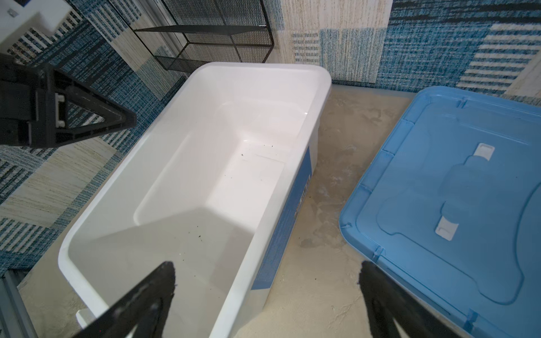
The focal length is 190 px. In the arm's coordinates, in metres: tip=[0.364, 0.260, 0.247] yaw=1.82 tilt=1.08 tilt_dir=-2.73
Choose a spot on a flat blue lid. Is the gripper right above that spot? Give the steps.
Flat blue lid: pixel (453, 204)
Where the gripper would land: (310, 293)
Offset right in the image ≈ 0.218 m
Offset up in the image ≈ 0.099 m
Image right, in the arm's axes = (cos(yaw), sin(yaw)) = (cos(1.82), sin(1.82)) = (-0.247, 0.969)
Image up, in the arm's axes = (-sin(yaw), cos(yaw)) = (-0.969, -0.247)
Move = offset right · image right + offset up · image up = 0.218 · (-0.247, 0.969) + 0.099 · (-0.969, -0.247) = (-0.150, 0.187) m
Goal = tip + move = (0.364, 0.260) + (-0.150, 0.187) = (0.214, 0.447) m
Length of the move = √((-0.150)² + 0.187²) = 0.240 m
Lined up (within 0.02 m)? 0.240 ≥ 0.02, so no
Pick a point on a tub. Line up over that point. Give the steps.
Tub: pixel (204, 163)
Where the gripper would land: (310, 293)
Offset right in the image ≈ -0.181 m
Offset up in the image ≈ 0.213 m
Image right, in the arm's axes = (cos(yaw), sin(yaw)) = (cos(1.82), sin(1.82)) = (-0.247, 0.969)
Image up, in the arm's axes = (-sin(yaw), cos(yaw)) = (-0.969, -0.247)
Move = offset right · image right + offset up · image up = -0.181 · (-0.247, 0.969) + 0.213 · (-0.969, -0.247) = (-0.162, -0.228) m
Goal = tip + move = (0.364, 0.260) + (-0.162, -0.228) = (0.202, 0.032) m
Length of the move = √((-0.162)² + (-0.228)²) = 0.280 m
Already lined up (within 0.02 m)? 0.280 ≥ 0.02, so no
